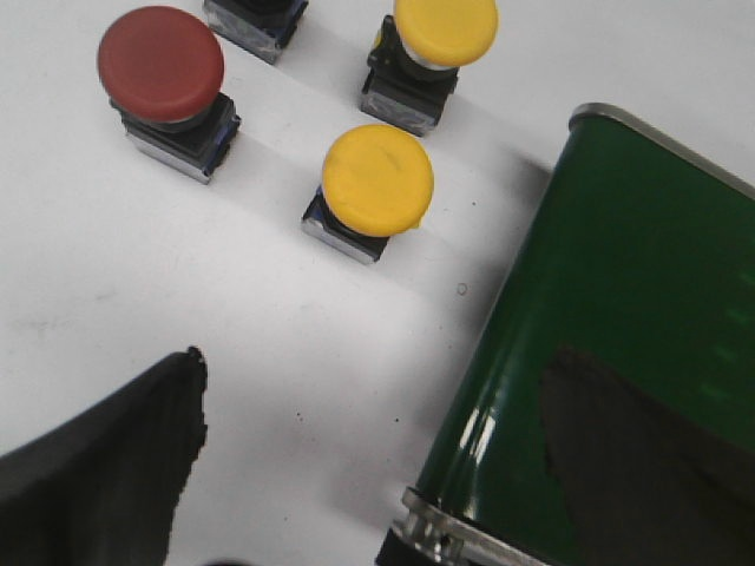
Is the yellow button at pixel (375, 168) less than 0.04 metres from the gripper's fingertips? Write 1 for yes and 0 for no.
0
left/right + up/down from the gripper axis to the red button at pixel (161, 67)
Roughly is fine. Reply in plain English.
Translate 0.07 metres left and 0.06 metres up.
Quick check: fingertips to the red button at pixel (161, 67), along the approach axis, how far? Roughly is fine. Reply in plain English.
0.10 metres from the fingertips.
